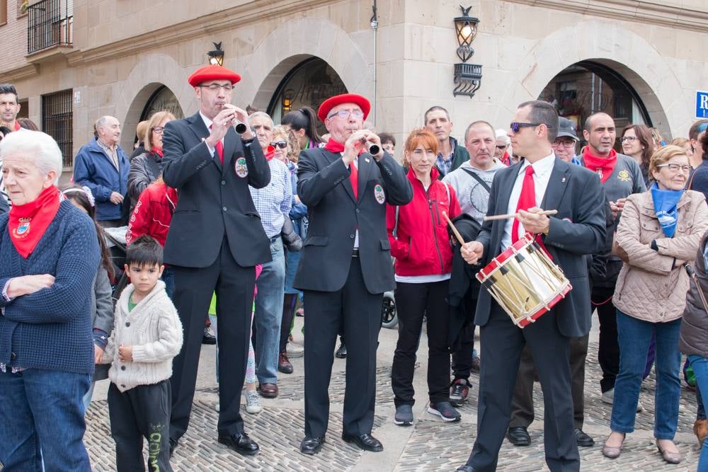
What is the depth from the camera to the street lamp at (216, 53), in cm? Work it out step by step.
Edge pixels: (219, 41), (219, 65)
True span parallel to the image plane ≈ 40.1 cm
Apparent span = 65 - 41 = 24 px
Focal length ≈ 790 px
Distance from the camera = focal length * true span / apparent span = 790 * 40.1 / 24 = 1320.0 cm
